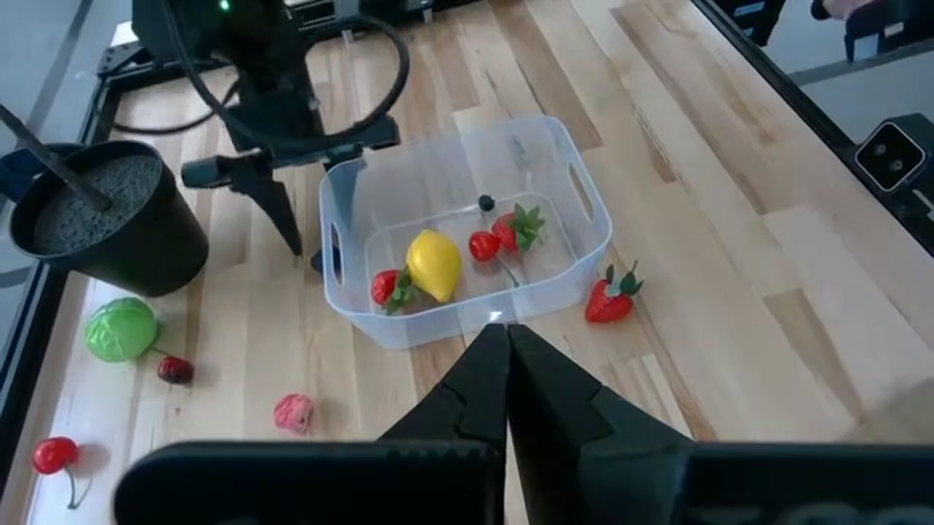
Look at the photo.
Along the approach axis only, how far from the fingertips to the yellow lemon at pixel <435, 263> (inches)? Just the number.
9.5
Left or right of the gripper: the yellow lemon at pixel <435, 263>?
left
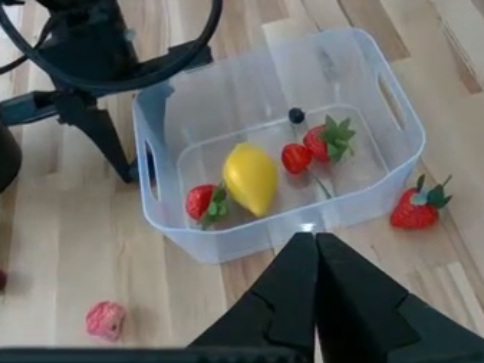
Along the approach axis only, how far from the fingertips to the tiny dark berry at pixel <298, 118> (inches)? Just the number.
12.2
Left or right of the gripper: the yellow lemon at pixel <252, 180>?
left
